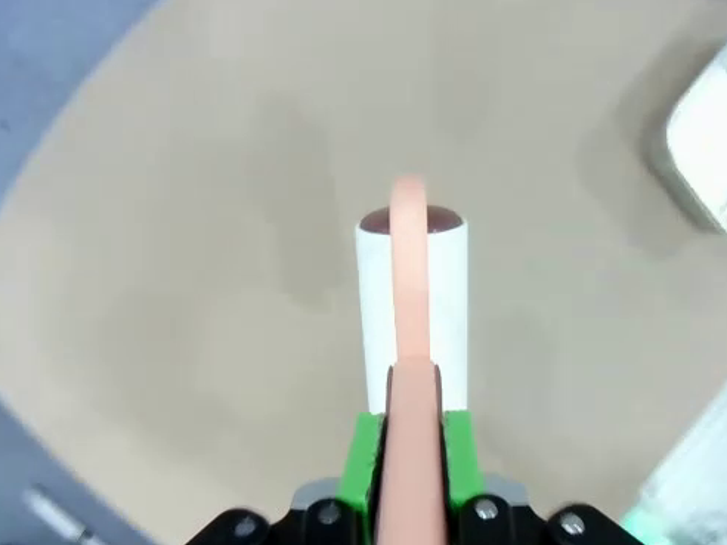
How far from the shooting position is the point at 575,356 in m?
0.41

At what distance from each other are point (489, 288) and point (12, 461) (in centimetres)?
127.8

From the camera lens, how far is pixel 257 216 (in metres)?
0.39

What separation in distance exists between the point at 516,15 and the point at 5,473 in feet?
4.73

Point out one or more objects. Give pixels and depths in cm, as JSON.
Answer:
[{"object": "table", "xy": [201, 235], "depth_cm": 39.2}, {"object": "roller", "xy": [414, 296], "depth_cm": 16.7}]

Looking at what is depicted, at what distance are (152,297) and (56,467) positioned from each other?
1.01 metres

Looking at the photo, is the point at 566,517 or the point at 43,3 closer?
the point at 566,517

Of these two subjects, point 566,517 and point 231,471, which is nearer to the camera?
point 566,517

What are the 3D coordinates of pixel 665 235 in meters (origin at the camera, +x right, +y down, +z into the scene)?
(0.252, -0.034, 0.400)

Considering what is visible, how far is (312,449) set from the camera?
16.14 inches

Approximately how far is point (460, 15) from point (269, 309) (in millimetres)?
270

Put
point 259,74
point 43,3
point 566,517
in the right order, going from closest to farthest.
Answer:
1. point 566,517
2. point 259,74
3. point 43,3

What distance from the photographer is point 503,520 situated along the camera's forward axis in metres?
0.10

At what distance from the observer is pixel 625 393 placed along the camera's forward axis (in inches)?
16.18

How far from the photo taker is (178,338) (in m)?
0.40

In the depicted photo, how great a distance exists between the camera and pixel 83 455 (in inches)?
16.07

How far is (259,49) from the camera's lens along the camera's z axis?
1.245 feet

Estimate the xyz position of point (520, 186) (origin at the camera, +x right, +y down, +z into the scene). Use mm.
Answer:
(119, -66, 394)
